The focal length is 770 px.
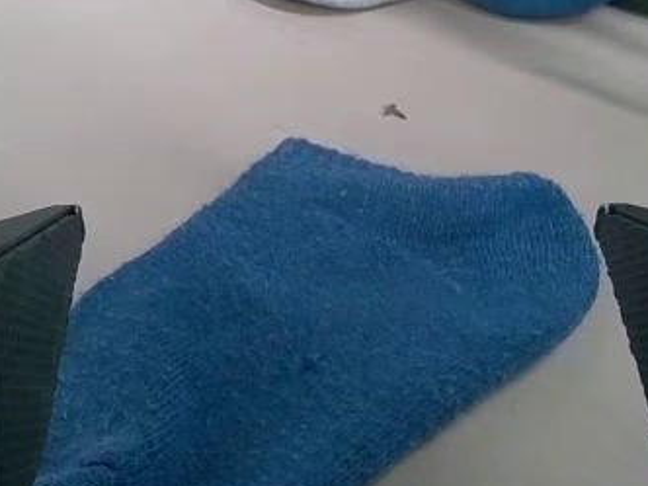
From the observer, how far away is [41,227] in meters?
0.089

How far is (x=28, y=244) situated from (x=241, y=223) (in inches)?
4.28

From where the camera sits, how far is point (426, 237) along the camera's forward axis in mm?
195

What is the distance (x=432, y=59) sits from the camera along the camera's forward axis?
10.50 inches

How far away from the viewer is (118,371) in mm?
152

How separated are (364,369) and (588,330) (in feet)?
0.187

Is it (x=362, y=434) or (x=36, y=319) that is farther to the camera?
(x=362, y=434)

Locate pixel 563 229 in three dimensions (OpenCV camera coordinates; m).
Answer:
(0.060, -0.004, 0.198)

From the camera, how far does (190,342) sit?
16.1cm

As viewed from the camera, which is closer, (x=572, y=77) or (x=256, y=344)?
(x=256, y=344)

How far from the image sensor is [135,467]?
13.7cm

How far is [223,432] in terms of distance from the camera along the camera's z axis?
14.8 cm

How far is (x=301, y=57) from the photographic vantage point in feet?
0.847

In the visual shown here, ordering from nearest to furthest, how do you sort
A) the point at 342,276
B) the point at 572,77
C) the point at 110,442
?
the point at 110,442 < the point at 342,276 < the point at 572,77

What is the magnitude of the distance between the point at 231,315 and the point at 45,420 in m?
0.082

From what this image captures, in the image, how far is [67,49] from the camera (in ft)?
0.802

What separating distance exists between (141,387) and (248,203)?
62mm

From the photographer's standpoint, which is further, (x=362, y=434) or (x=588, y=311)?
(x=588, y=311)

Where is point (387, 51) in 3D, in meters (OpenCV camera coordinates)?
(0.022, -0.067, 0.267)

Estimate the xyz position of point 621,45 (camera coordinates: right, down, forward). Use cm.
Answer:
(11.0, -7.3, 28.6)

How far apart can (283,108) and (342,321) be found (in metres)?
0.088

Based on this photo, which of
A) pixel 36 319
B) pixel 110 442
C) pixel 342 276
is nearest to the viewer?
pixel 36 319
